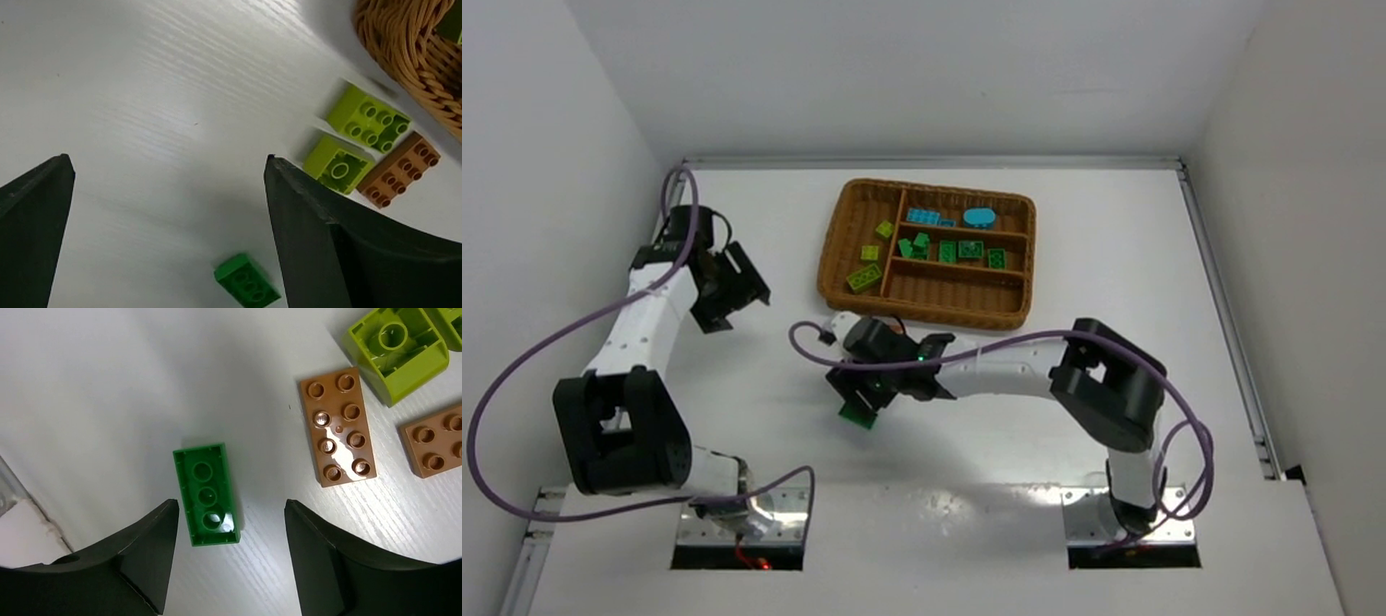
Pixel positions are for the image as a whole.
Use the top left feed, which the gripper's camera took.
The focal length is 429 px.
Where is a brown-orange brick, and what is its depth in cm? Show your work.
Pixel: (399, 169)
Endpoints: (367, 199), (429, 144)
Apparent span = sqrt((429 - 367)^2 + (199 - 144)^2) = 83 px
Actual span: about 6.2 cm
Distance = focal length * actual span / apparent span = 429 * 6.2 / 83 = 32.0 cm
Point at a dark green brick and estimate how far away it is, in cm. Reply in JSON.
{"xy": [247, 281], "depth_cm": 34.7}
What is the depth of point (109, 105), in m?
0.260
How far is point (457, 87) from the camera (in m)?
0.301
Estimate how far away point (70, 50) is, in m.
0.239
